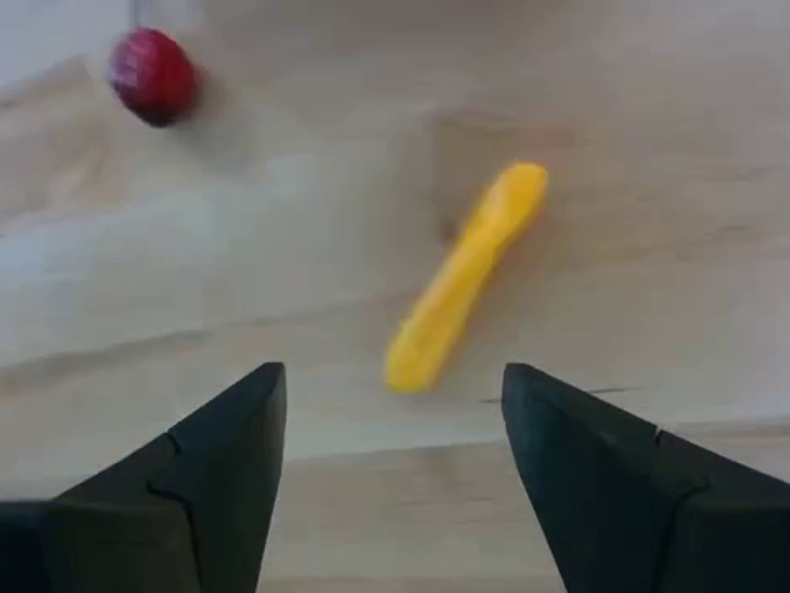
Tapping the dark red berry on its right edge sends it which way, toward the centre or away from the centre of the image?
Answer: away from the centre
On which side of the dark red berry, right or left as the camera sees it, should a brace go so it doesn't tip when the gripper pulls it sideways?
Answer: right
